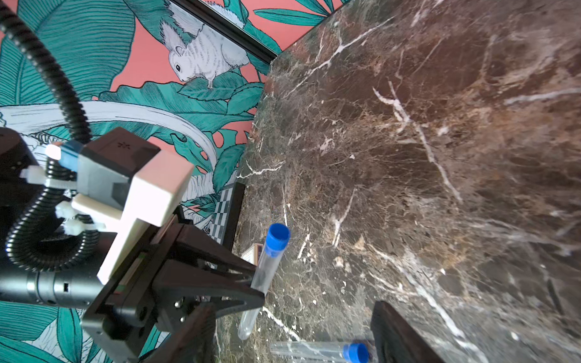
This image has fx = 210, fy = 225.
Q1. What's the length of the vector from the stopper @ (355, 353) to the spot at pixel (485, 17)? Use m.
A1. The straight-line distance between the stopper @ (355, 353) and the spot at pixel (485, 17) is 0.294 m.

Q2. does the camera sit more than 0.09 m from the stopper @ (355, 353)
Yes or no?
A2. yes

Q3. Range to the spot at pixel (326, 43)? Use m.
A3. The camera sees the spot at pixel (326, 43) at a depth of 0.406 m.

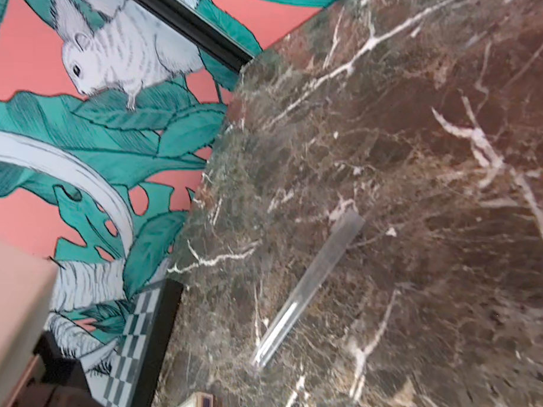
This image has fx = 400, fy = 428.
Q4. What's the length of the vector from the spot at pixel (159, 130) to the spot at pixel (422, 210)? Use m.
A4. The straight-line distance between the spot at pixel (159, 130) and the spot at pixel (422, 210) is 0.528 m.

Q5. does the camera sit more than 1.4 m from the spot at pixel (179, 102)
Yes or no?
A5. no

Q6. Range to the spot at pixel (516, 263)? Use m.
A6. The camera sees the spot at pixel (516, 263) at a depth of 0.199 m.

